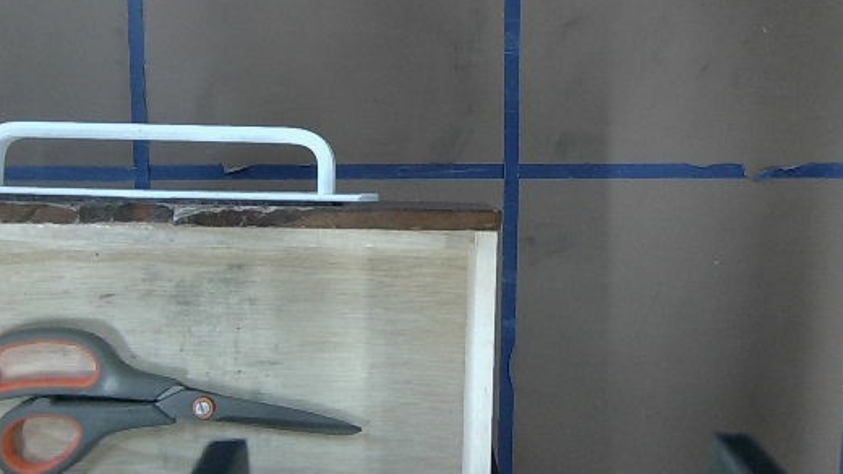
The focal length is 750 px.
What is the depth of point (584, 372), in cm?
51.1
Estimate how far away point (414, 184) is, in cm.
49.6
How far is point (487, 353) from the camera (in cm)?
34.0
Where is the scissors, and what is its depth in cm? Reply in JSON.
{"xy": [86, 393], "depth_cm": 37.7}
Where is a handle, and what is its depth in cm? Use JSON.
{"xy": [41, 361], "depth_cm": 38.1}
